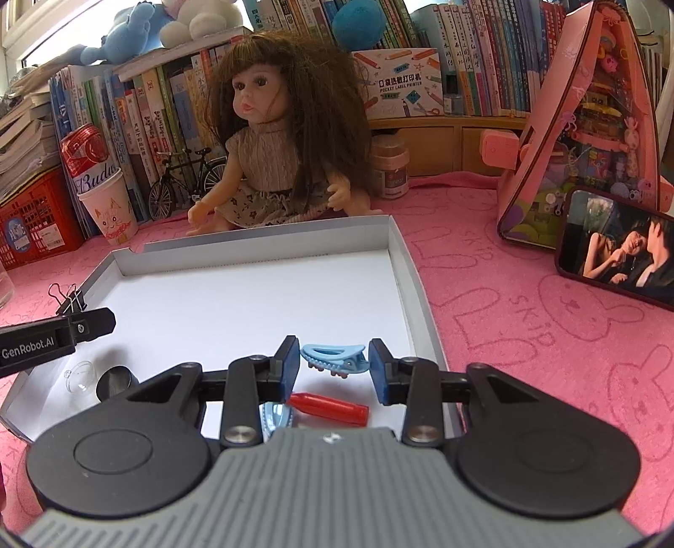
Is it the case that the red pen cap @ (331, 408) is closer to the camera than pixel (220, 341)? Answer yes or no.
Yes
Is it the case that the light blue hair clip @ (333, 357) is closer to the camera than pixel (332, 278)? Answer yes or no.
Yes
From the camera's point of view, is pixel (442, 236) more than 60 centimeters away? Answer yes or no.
No
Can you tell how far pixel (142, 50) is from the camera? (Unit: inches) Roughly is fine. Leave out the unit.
14
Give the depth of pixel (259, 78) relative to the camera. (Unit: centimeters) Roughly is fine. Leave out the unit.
27
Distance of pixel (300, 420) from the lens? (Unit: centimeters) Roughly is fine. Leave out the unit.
16
